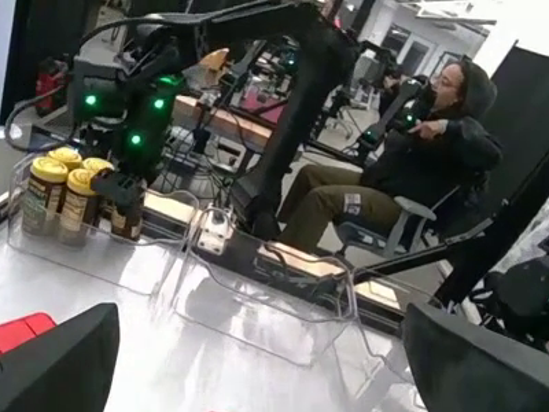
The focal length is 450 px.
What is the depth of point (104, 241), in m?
0.664
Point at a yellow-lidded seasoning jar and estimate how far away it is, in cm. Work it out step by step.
Position in the image: (44, 195)
Opposite edges: (34, 234), (52, 159)
Span in pixels = sqrt((52 - 34)**2 + (234 - 159)**2) = 77 px
True span ~ 11.2 cm
Distance = focal length * true span / span in pixels = 450 * 11.2 / 77 = 65.5 cm
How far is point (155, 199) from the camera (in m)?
0.882
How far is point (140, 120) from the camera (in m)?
0.566
